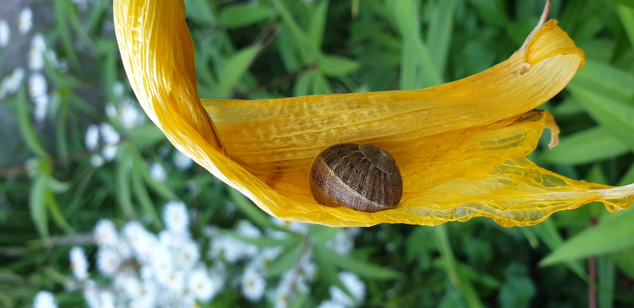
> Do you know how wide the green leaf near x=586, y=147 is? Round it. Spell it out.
two centimetres
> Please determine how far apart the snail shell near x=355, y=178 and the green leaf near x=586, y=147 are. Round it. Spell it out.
eighteen centimetres
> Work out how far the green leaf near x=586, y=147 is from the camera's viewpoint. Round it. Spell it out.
twenty-one centimetres
